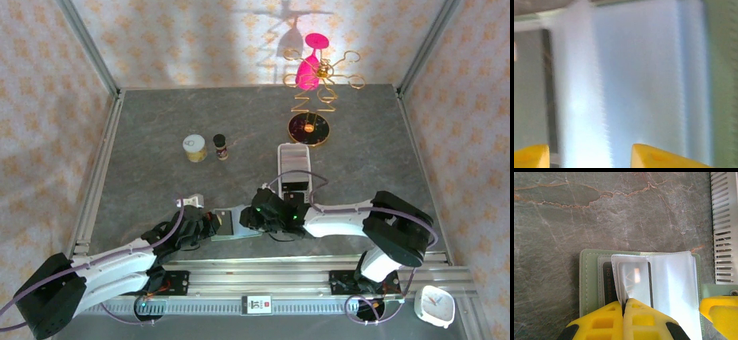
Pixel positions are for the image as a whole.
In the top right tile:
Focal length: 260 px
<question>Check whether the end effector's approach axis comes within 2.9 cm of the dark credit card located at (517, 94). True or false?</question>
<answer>false</answer>
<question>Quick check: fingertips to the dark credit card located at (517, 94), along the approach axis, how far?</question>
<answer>The dark credit card located at (517, 94): 0.06 m.</answer>
